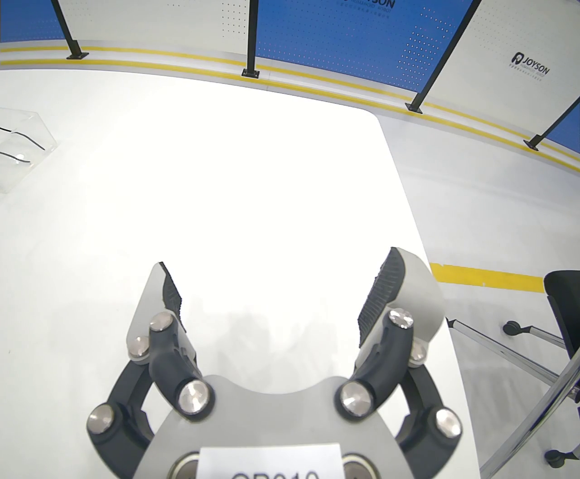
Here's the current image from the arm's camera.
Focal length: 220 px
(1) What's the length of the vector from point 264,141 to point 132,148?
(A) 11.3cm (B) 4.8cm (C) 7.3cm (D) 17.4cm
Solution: D
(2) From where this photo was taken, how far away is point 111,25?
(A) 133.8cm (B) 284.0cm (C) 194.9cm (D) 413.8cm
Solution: A
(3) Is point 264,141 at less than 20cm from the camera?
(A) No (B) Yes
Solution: A
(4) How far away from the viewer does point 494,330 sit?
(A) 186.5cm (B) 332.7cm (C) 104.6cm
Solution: C
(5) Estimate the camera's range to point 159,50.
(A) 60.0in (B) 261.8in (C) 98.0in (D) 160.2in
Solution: A
